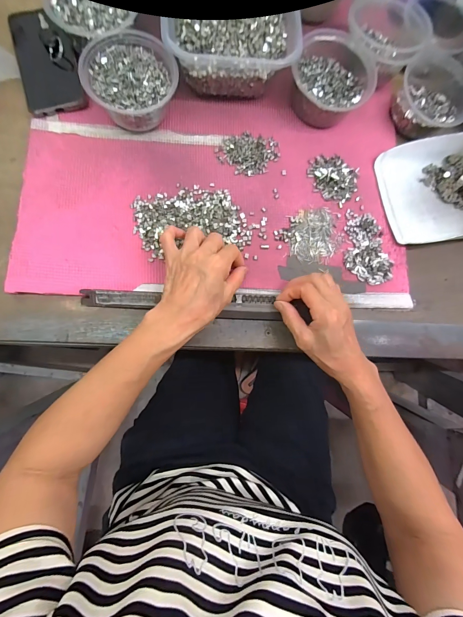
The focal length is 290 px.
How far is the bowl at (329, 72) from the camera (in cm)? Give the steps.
Opposite edges: (327, 28), (327, 128)
True span across the view: about 14.2 cm
Span in pixels = 128 - 28 = 100 px
Distance = focal length * true span / span in pixels = 290 * 14.2 / 100 = 41.2 cm
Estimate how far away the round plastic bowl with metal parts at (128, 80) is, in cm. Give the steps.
Opposite edges: (130, 28), (130, 131)
True span across the view: about 13.5 cm
Span in pixels = 131 - 28 = 103 px
Distance = focal length * true span / span in pixels = 290 * 13.5 / 103 = 38.0 cm
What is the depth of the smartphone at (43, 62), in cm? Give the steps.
Opposite edges: (35, 9), (60, 112)
True span across the view: about 14.2 cm
Span in pixels = sqrt((60 - 35)^2 + (112 - 9)^2) = 106 px
Distance = focal length * true span / span in pixels = 290 * 14.2 / 106 = 38.8 cm
